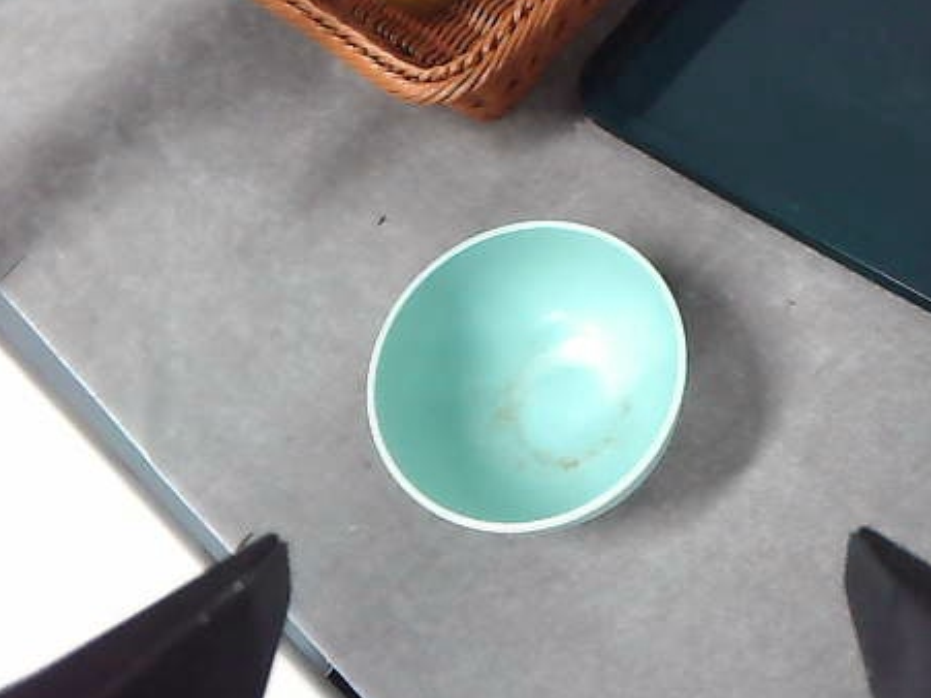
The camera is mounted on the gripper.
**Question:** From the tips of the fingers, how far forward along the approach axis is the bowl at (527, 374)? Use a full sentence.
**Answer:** To be level with the bowl at (527, 374), the gripper must still advance 25.7 cm.

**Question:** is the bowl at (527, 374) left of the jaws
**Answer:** Yes

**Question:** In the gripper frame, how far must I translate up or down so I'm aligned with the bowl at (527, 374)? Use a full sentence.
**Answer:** For the arm to point straight at the bowl at (527, 374), its up/down shift in the tool frame is 8.4 cm down.

